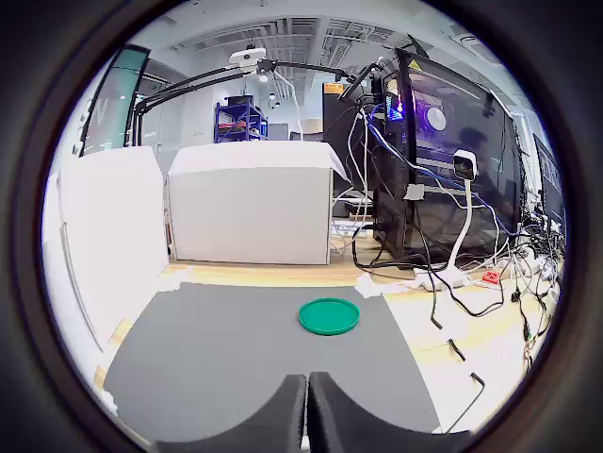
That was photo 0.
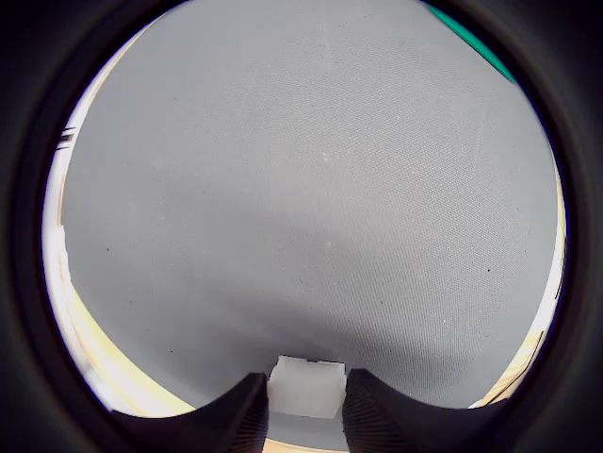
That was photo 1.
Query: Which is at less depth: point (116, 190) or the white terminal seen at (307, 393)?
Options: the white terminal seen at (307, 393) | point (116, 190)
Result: the white terminal seen at (307, 393)
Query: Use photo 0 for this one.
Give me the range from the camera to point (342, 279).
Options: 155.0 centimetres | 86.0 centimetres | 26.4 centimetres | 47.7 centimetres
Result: 47.7 centimetres
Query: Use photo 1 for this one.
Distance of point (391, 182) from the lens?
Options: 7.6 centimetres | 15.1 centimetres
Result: 7.6 centimetres
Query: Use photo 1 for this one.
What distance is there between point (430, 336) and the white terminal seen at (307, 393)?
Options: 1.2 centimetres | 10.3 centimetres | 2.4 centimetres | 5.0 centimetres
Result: 5.0 centimetres
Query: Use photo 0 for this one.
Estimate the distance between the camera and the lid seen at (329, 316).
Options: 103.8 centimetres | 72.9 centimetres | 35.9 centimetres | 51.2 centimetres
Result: 35.9 centimetres
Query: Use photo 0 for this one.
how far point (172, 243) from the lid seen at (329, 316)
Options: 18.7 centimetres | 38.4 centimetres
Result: 38.4 centimetres
